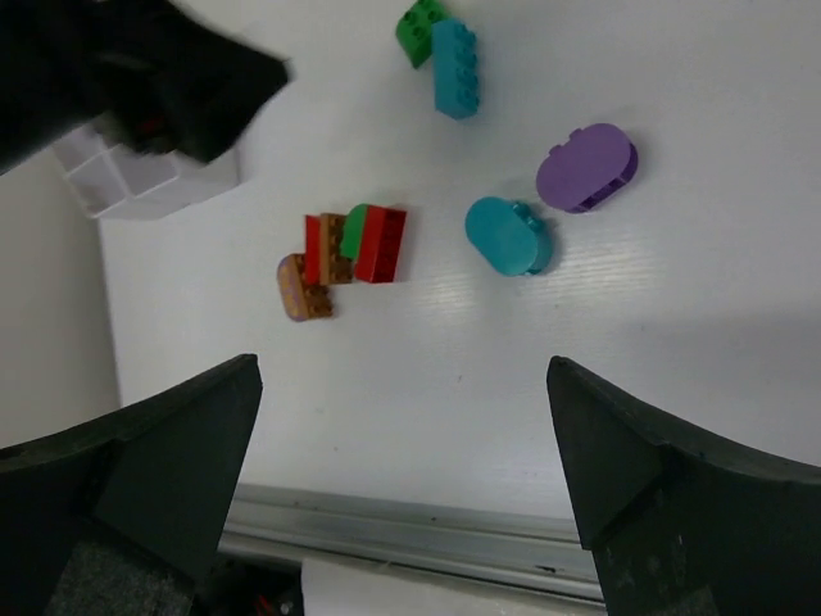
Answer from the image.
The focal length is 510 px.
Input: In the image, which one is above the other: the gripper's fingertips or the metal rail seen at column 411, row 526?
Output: the gripper's fingertips
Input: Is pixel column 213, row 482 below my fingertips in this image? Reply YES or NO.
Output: YES
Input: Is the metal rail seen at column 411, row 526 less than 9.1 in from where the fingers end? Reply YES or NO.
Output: NO
